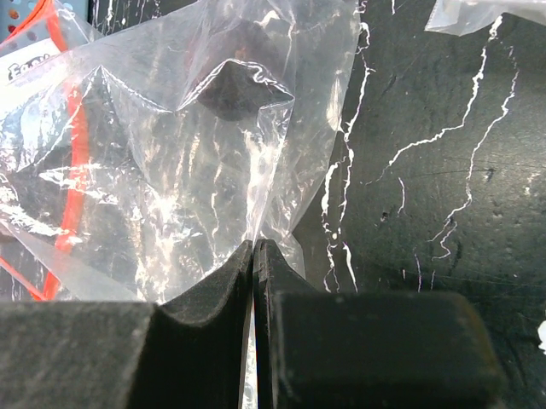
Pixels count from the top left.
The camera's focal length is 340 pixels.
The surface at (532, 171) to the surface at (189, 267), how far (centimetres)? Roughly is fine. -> 19 cm
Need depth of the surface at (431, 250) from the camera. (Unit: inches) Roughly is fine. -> 5 in
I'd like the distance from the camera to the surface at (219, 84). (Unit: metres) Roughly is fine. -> 0.21 m
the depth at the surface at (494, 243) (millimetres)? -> 124 mm
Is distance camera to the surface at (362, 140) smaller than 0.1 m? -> no
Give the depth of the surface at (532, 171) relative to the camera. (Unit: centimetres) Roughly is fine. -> 12 cm
